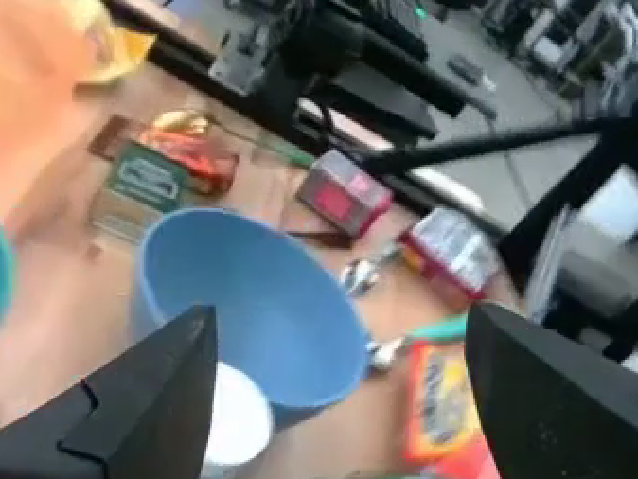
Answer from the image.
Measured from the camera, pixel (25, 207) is 40 cm away.
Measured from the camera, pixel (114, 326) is 38 cm away.
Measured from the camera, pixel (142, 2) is 77 cm away.
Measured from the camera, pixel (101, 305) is 38 cm away.
